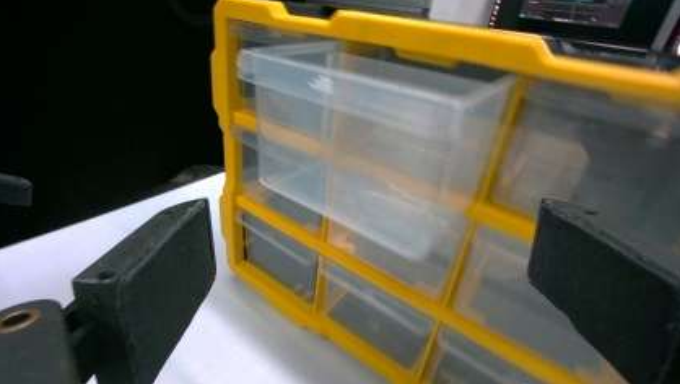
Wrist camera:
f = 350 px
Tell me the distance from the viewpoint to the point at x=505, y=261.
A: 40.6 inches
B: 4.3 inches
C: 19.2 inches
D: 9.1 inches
D: 9.1 inches
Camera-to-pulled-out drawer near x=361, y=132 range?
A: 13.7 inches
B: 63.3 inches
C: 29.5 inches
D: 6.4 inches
D: 6.4 inches
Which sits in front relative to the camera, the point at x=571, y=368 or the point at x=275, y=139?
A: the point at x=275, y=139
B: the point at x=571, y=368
A: the point at x=275, y=139
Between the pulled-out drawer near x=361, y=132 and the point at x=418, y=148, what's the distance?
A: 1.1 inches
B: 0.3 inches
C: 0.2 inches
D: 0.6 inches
A: 1.1 inches
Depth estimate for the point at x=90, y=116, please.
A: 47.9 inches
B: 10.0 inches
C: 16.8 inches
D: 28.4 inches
A: 47.9 inches
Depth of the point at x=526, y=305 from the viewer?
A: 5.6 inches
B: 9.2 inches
B: 9.2 inches
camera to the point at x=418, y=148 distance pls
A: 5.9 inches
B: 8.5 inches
A: 5.9 inches
